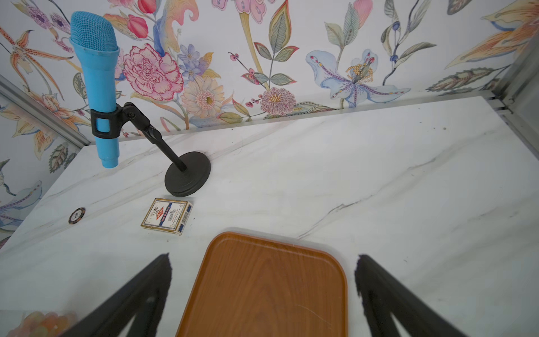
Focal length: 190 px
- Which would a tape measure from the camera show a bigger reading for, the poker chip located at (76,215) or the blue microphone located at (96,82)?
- The poker chip.
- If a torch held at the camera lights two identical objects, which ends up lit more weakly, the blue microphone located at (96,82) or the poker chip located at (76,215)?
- The poker chip.
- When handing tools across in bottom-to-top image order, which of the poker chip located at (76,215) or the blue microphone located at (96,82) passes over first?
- The poker chip.
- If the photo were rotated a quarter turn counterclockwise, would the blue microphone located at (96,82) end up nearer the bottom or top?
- Bottom.
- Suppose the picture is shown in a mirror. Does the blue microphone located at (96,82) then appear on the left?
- No.
